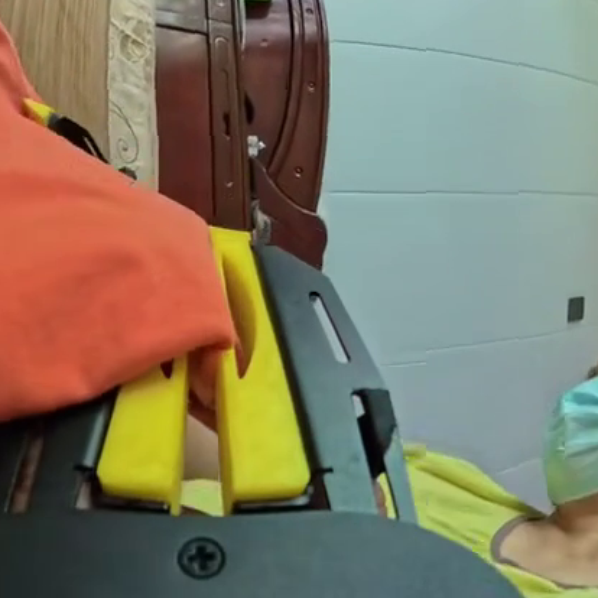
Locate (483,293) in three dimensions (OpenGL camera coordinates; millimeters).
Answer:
(693, 4, -1488)

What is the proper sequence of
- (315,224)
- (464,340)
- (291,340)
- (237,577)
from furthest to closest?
(464,340) → (315,224) → (291,340) → (237,577)

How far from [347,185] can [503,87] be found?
0.850 m

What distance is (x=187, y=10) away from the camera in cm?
93.1

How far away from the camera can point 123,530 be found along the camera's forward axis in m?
0.050

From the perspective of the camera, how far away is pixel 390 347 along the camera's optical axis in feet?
4.656

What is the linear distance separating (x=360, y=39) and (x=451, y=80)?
389 millimetres

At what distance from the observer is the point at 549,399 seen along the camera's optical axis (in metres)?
1.624

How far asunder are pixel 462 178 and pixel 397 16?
0.668 metres

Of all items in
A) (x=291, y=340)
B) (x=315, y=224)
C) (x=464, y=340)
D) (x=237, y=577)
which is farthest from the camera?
(x=464, y=340)

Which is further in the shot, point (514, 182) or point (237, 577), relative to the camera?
point (514, 182)

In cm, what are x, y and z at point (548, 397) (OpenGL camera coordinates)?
(108.5, -44.2, -161.7)

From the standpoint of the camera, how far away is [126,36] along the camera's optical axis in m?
0.758

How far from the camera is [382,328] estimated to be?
4.610 ft

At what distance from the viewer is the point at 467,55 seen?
1.417 m

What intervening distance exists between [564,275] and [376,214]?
0.916 metres

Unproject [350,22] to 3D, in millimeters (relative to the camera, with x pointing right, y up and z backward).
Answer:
(240, 999, -1304)

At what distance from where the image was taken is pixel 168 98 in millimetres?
916

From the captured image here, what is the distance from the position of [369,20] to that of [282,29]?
15.26 inches

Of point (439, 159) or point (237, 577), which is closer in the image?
point (237, 577)

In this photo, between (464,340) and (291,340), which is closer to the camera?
(291,340)

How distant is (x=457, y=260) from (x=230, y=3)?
3.766 feet

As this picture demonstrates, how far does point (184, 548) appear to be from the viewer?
5.1 centimetres
